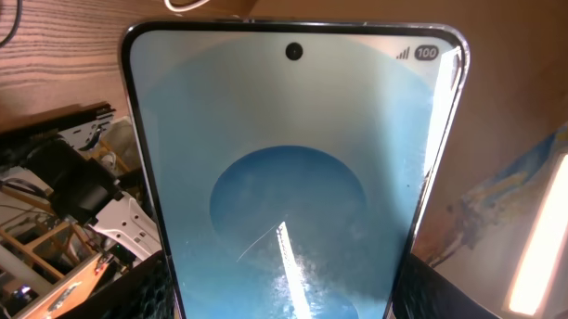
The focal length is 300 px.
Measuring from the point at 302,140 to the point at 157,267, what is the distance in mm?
52

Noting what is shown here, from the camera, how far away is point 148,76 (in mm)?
62

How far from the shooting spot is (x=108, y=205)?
0.431 m

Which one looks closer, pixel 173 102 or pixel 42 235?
pixel 173 102

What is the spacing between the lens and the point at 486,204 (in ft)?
7.299

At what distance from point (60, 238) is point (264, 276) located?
261.7 cm

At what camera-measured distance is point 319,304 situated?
0.090 m

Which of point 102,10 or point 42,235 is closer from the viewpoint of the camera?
point 102,10

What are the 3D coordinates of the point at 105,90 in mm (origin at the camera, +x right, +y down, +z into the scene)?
(-311, -120, 522)

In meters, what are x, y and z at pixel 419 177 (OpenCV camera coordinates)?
(0.032, 0.004, 0.071)

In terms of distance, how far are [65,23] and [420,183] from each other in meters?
0.444

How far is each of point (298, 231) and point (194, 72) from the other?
0.046 metres

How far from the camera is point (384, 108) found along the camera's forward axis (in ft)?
0.209

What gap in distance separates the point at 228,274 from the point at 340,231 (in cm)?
3.4

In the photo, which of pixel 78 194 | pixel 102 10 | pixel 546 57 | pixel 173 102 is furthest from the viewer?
pixel 546 57

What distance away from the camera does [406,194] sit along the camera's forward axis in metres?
0.073

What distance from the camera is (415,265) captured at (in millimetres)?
79

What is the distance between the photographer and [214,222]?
0.077m

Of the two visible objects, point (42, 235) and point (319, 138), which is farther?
point (42, 235)

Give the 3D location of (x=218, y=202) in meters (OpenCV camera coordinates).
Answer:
(-0.016, 0.011, 0.074)

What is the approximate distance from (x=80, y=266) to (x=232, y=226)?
1567 millimetres

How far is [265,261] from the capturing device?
82 mm

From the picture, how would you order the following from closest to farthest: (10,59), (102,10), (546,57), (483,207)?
(10,59), (102,10), (546,57), (483,207)
